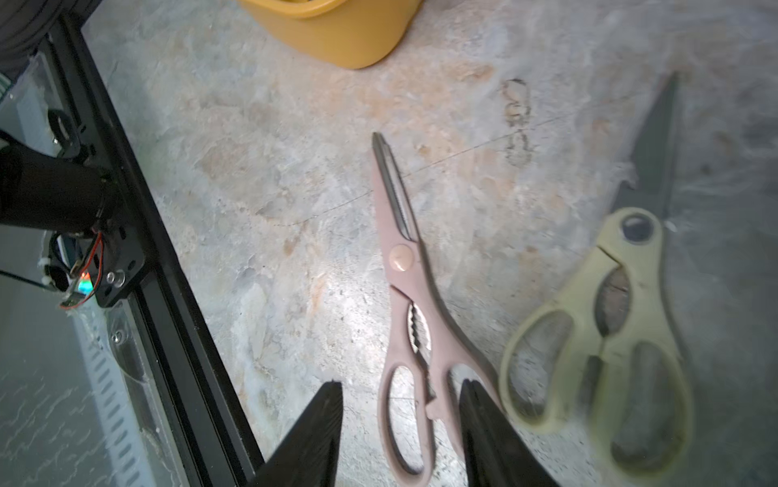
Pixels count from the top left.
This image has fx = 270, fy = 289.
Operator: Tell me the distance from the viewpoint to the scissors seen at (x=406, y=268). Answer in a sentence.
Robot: From the lens, the scissors seen at (x=406, y=268) are about 172 millimetres away.
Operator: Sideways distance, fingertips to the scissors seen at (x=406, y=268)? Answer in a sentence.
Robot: The side offset from the fingertips to the scissors seen at (x=406, y=268) works out to 6 millimetres right.
